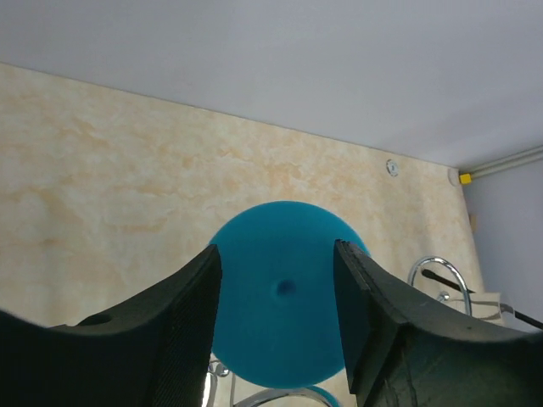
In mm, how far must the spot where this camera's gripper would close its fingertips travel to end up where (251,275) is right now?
19

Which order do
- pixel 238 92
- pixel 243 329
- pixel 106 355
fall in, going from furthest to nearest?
pixel 238 92
pixel 243 329
pixel 106 355

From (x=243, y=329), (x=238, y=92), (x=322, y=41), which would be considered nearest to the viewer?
(x=243, y=329)

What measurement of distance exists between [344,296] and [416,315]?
0.159 ft

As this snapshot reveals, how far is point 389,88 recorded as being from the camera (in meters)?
0.570

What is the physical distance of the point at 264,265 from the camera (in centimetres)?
15.9

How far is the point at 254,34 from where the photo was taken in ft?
1.368

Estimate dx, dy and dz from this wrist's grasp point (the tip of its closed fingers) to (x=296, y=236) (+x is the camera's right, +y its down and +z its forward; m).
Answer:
(0.007, -0.004, 0.017)

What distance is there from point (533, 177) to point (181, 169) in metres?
0.934

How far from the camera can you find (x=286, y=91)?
54.6 centimetres

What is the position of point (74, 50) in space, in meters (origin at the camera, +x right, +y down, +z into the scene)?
(-0.217, -0.169, 0.406)

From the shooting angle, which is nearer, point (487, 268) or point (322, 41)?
point (322, 41)

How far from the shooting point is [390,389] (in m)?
0.074

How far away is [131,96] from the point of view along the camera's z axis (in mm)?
494

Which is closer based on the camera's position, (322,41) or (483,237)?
(322,41)

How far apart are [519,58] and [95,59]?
578mm

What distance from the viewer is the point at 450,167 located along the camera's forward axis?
1.022 meters

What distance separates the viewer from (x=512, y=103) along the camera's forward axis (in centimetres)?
66.7

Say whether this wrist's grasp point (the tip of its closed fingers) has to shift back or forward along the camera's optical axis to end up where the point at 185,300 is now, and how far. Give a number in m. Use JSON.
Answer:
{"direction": "back", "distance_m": 0.058}

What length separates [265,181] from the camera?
1.963 ft

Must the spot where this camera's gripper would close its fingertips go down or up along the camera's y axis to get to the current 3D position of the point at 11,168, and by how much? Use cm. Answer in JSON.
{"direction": "up", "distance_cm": 5.7}

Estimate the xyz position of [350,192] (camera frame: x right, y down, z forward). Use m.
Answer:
(0.158, -0.023, 0.725)

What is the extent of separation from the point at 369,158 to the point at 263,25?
0.457 m

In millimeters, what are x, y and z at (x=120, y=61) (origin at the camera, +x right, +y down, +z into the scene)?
(-177, -167, 434)

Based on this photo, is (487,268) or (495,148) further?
(487,268)

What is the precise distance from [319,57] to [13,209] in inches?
15.51

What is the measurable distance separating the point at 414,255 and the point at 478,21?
0.505 metres
